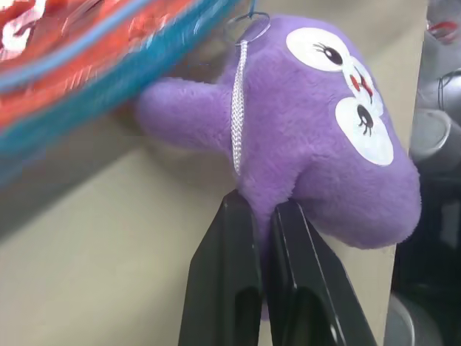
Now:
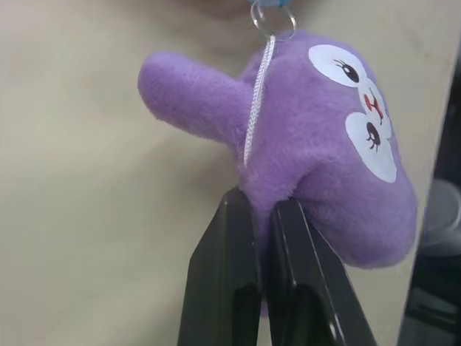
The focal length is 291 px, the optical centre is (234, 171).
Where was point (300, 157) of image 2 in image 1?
moved
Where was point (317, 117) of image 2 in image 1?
moved
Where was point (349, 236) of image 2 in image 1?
moved
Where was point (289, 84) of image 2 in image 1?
moved
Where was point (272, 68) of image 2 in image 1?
moved
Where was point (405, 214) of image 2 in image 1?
moved
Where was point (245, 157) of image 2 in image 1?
moved
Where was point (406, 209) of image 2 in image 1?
moved
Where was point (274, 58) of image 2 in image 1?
moved
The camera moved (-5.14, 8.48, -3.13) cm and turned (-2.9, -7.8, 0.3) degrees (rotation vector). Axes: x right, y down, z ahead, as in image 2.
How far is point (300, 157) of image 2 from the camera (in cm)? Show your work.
Same point in image 1: it moved, so can't triangulate
Estimated depth ≈ 8.5 cm
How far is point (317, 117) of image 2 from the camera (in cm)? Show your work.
Same point in image 1: it moved, so can't triangulate
Estimated depth ≈ 8.9 cm
